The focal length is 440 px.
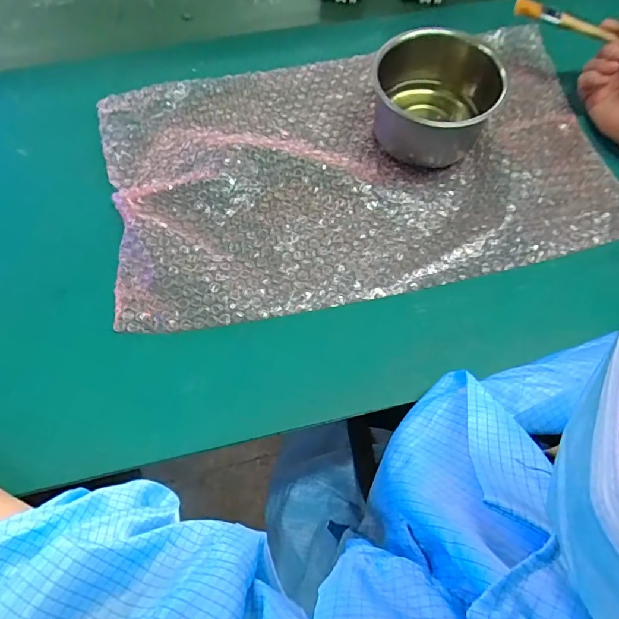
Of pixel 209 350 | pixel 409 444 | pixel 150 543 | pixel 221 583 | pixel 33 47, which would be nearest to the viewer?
pixel 221 583

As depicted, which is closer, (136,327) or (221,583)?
(221,583)

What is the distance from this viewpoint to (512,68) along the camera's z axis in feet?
1.67

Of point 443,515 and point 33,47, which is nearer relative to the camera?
point 443,515

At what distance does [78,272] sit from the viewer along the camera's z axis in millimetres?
401

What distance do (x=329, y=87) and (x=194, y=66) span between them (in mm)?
162

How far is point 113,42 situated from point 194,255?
0.34 m

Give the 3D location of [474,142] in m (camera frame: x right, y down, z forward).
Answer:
(0.172, -0.174, 0.455)

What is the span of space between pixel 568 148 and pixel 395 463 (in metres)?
0.39

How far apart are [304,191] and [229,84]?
16.7 cm

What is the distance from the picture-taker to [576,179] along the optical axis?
44.4 cm

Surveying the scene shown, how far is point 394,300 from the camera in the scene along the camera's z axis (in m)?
0.39

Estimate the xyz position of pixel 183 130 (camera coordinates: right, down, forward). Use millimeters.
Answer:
(-133, -188, 459)

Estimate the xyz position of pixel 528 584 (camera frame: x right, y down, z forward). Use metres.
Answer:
(0.076, 0.095, 0.152)

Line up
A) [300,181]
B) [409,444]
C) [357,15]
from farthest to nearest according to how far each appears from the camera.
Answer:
1. [357,15]
2. [300,181]
3. [409,444]

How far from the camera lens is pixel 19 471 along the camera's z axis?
33.3cm

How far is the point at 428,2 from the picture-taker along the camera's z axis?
59.0 centimetres

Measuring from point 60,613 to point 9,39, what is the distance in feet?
2.01

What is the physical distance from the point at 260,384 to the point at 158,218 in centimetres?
18.4

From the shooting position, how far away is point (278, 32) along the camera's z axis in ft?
1.77

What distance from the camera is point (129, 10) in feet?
1.73

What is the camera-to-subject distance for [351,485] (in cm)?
46.4

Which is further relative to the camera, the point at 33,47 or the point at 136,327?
the point at 33,47
